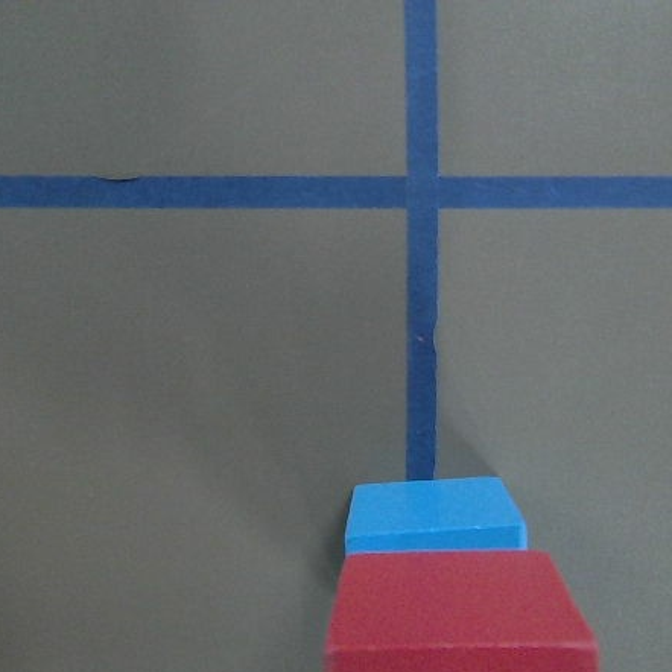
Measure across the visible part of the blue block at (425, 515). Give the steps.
Real size: about 5.0 cm
Edges: (347, 518), (521, 512)
Size in pixels = sqrt((521 - 347)^2 + (518 - 512)^2) = 174 px
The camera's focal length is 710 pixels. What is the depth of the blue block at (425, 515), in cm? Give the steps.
Depth = focal length * real size / size in pixels = 710 * 5.0 / 174 = 20.4 cm
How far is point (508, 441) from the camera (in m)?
0.237
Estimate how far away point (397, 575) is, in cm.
15.7
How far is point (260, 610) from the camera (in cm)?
24.2
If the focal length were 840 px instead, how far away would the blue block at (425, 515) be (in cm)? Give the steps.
Depth = focal length * real size / size in pixels = 840 * 5.0 / 174 = 24.1 cm
